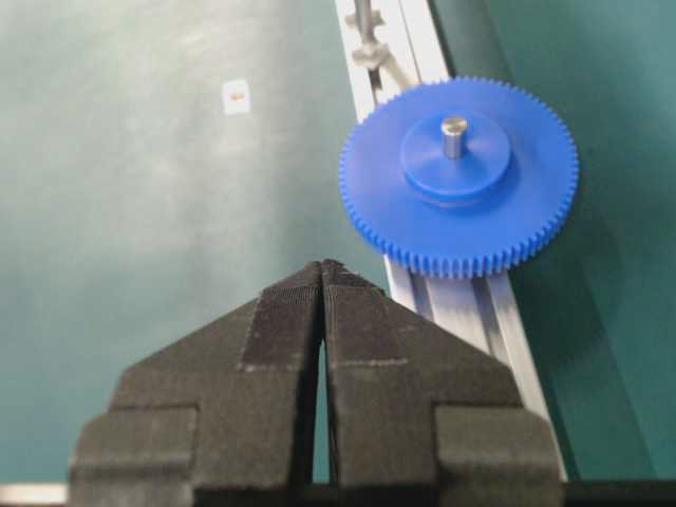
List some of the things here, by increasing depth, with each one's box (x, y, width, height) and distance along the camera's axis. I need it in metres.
1. metal shaft: [442, 117, 26, 42], 0.321 m
2. blue plastic gear: [339, 77, 240, 201], 0.329 m
3. white square sticker: [222, 79, 28, 36], 0.468 m

